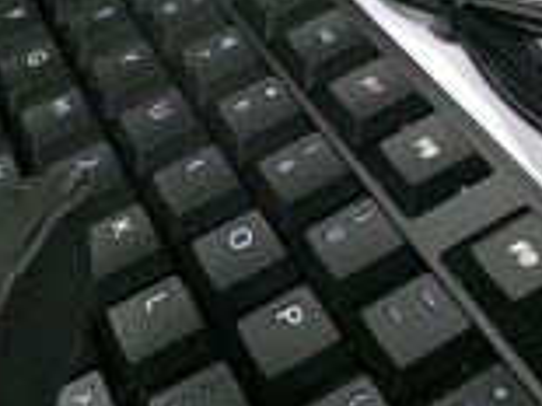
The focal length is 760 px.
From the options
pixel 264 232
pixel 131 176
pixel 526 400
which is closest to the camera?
pixel 526 400

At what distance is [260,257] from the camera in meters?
0.139

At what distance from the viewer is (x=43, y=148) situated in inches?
6.38

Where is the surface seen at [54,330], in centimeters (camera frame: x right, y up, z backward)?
(-2.3, -1.3, -7.9)

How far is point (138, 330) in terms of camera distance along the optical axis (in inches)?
5.25

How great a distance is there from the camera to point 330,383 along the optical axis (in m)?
0.127

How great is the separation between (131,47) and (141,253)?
57 mm

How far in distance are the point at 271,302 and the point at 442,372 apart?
0.104 ft

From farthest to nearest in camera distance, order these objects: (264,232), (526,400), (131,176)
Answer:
(131,176) → (264,232) → (526,400)

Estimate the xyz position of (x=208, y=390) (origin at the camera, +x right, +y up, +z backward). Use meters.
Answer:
(-0.010, -0.030, -0.126)

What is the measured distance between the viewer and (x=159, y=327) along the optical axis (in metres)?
0.133

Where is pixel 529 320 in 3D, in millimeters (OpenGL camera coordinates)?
(43, -19, -127)

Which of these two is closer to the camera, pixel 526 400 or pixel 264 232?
pixel 526 400

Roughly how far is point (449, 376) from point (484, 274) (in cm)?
1.8

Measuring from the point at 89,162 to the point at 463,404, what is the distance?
0.087 m

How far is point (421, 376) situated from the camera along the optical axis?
0.124 metres

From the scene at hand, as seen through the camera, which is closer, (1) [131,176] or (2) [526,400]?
(2) [526,400]

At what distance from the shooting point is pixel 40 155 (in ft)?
0.532

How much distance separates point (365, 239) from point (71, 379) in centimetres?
5.8

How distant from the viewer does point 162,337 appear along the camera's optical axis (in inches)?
5.19

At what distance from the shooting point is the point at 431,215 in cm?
14.2

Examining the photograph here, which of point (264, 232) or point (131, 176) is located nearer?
point (264, 232)

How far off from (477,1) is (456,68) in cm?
1.7
